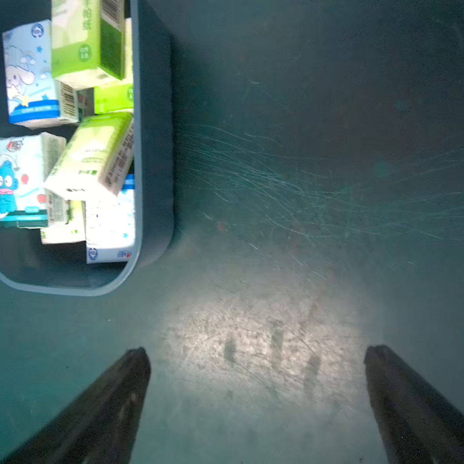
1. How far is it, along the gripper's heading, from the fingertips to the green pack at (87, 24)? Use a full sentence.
The approach depth from the fingertips to the green pack at (87, 24) is about 17.8 centimetres.
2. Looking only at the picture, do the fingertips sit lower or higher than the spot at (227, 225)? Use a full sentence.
The fingertips are lower in the picture.
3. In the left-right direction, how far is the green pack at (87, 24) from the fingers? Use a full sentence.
The TCP must translate sideways to align with the green pack at (87, 24), by 12.8 centimetres to the left.
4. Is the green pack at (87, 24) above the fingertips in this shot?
Yes.
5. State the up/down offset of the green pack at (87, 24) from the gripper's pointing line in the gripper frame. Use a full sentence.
The up/down move of the end effector in its own frame that lines it up with the green pack at (87, 24) is 12.5 centimetres up.
